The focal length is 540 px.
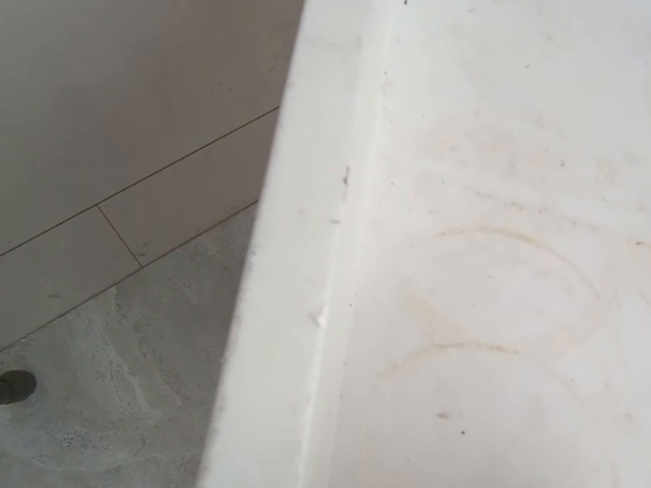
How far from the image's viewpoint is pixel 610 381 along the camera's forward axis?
108 mm

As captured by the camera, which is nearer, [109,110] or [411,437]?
[411,437]

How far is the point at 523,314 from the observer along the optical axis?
11.5 cm

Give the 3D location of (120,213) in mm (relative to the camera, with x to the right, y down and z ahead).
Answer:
(-120, -14, 375)

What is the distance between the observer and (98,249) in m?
0.382

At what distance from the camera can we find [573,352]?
0.364ft

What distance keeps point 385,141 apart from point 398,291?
1.39 inches

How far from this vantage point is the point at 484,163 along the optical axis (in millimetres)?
131

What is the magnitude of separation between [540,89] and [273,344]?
3.95 inches

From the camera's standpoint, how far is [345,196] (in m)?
0.101

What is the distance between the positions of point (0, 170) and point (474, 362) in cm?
28.3

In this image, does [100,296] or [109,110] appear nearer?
[109,110]

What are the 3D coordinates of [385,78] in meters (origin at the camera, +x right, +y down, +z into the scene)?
(0.016, -0.037, 0.138)

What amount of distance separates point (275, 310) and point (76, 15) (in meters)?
0.245

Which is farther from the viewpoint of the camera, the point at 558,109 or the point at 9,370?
the point at 9,370

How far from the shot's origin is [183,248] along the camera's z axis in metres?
0.422

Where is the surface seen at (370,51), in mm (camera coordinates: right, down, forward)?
(10, -36, 119)

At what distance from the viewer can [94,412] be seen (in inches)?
14.59

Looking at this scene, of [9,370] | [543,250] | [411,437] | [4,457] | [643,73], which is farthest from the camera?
[9,370]

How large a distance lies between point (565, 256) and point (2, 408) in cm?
37.1

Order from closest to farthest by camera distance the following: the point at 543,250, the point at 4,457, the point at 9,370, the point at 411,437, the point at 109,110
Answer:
the point at 411,437 → the point at 543,250 → the point at 109,110 → the point at 4,457 → the point at 9,370

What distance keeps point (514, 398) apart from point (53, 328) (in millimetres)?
363

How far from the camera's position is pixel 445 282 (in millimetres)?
117
